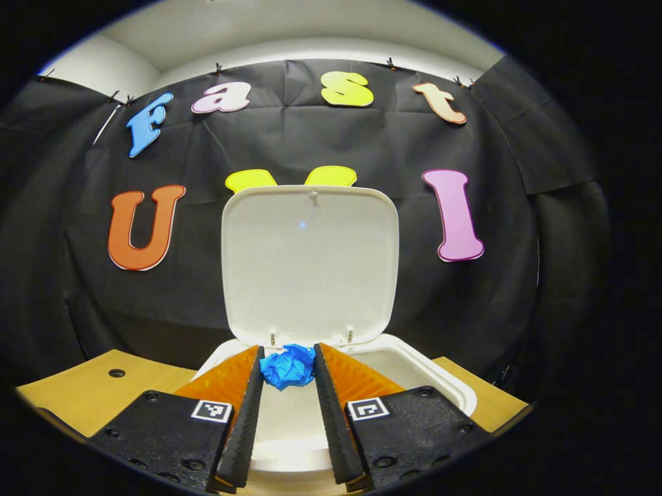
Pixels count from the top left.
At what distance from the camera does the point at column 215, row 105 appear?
Approximately 54.5cm.
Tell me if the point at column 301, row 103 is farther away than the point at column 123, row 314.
yes
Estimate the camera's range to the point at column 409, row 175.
It's about 64.3cm away.
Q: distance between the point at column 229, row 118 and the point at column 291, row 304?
About 70.4cm.
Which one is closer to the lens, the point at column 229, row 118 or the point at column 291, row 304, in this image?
Closer: the point at column 291, row 304
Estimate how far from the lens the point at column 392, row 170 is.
Approximately 63.2cm.
